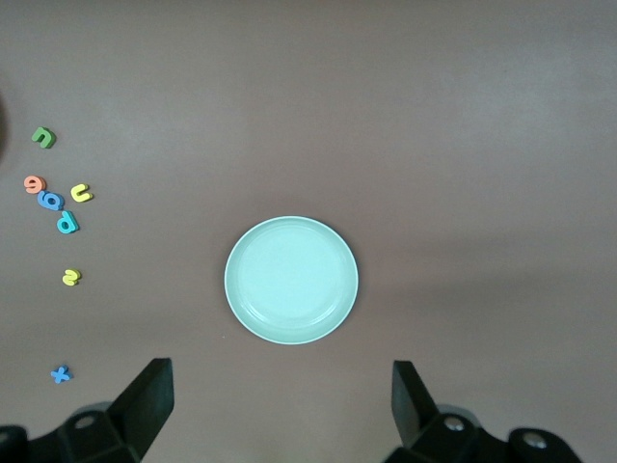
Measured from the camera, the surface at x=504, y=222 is 568 millimeters away.
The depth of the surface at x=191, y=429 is 627 millimeters.
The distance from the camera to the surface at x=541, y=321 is 596 millimeters.
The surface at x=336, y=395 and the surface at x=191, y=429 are 254 millimeters apart.
